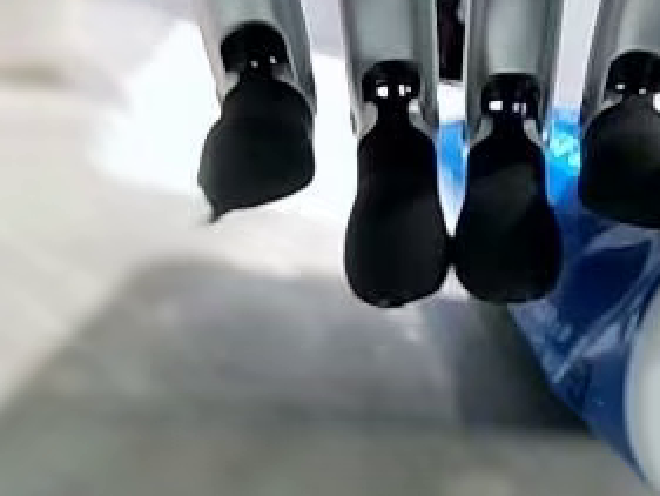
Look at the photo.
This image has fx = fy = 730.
distance camera point 501,34
The distance between the lens and point 501,34 is 12.8 centimetres.
Distance of point 226,170 from the lens?
Point 226,170 sits 12.6 centimetres from the camera.
Distance from camera: which is greater, point 513,278 or point 384,62?
Of point 513,278 and point 384,62, the one farther from the camera is point 384,62.
